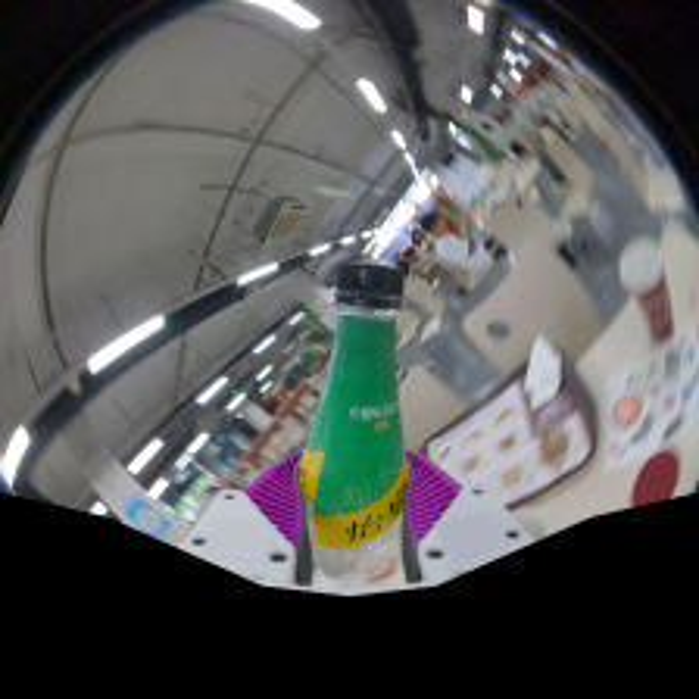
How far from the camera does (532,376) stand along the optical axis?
0.432m

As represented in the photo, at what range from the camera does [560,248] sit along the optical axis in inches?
44.84

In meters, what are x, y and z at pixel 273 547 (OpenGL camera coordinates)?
(-0.023, -0.059, -0.062)

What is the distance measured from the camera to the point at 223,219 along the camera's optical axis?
11.434 ft

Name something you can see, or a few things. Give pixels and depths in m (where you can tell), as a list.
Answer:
- black cap (372, 288)
- desk (597, 485)
- green bottle (363, 438): 0.098 m

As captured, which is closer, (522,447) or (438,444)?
(522,447)

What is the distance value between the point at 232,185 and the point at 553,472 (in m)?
4.240

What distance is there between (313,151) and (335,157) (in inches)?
29.99

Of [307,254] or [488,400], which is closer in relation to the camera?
[488,400]

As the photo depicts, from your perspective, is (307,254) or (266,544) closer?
(266,544)

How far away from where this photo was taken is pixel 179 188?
2.368 m

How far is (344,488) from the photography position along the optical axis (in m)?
0.098

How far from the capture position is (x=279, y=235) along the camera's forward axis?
4.138m

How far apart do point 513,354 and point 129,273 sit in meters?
3.888

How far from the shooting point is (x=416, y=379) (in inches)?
31.44

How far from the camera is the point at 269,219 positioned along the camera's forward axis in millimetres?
3793

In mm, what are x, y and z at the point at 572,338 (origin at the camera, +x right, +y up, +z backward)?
(605, 26, -557)

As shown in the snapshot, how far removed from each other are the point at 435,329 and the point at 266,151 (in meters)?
3.394
